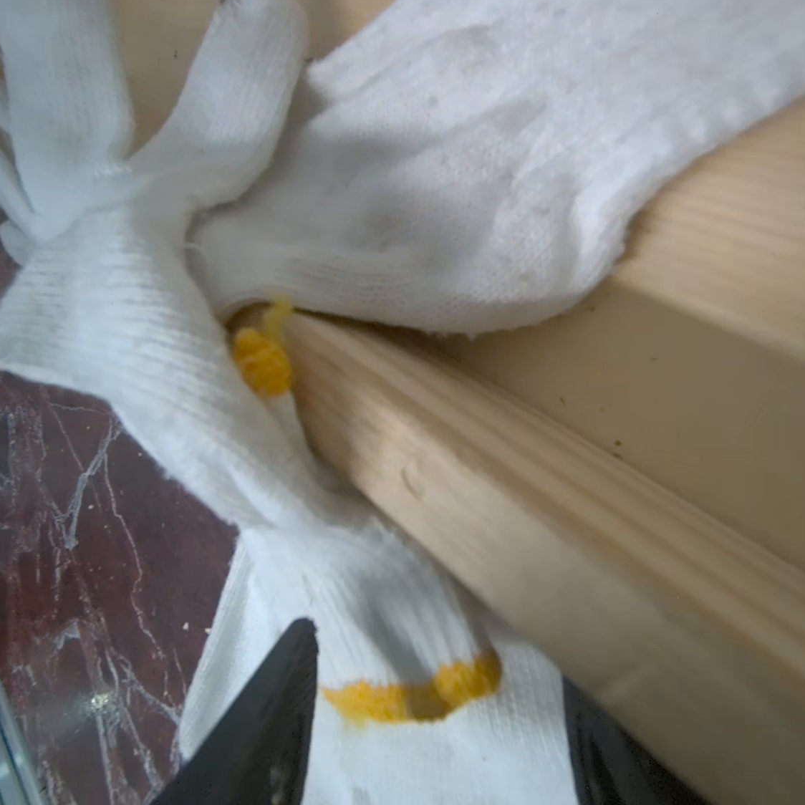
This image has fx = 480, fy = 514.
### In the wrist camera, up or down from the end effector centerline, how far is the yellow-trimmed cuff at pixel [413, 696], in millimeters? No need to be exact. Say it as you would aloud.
eight millimetres down

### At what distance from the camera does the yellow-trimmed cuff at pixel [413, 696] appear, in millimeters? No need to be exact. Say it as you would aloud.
ninety-five millimetres

